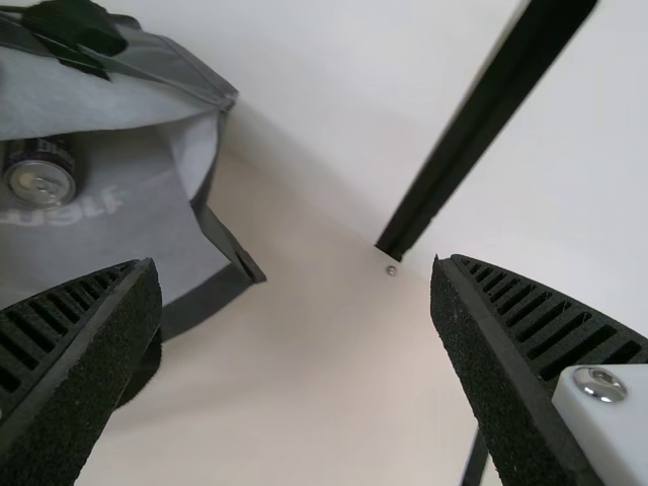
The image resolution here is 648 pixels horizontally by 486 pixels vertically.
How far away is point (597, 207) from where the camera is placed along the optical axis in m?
0.342

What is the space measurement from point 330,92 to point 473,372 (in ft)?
1.212

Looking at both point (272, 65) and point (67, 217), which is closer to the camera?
point (67, 217)

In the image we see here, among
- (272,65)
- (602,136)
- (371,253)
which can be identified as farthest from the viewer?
(371,253)

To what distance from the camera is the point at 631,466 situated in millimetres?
52

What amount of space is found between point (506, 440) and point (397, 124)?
35.7 centimetres

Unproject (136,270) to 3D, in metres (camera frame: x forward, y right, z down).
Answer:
(0.105, -0.050, 0.007)

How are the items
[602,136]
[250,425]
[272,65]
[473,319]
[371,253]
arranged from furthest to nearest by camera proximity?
1. [371,253]
2. [272,65]
3. [250,425]
4. [602,136]
5. [473,319]

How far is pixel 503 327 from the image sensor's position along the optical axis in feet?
0.267

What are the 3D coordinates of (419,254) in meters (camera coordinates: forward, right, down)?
(0.487, 0.116, 0.015)

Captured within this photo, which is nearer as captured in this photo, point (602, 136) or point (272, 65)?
point (602, 136)

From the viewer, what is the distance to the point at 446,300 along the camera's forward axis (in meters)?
0.105

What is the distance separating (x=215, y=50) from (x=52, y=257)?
278 millimetres

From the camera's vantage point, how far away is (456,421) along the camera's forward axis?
1.344 ft

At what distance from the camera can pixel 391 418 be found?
15.52 inches

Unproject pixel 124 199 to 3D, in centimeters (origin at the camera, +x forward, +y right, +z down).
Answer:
(38.2, -19.4, -4.1)

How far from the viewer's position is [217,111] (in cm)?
23.7

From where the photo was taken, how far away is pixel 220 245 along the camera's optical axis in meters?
0.252

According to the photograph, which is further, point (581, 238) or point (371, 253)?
point (371, 253)

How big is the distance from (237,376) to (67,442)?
32.6 centimetres

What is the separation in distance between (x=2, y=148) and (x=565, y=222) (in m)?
0.531

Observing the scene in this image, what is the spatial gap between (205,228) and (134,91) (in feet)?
0.294

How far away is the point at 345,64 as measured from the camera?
379mm
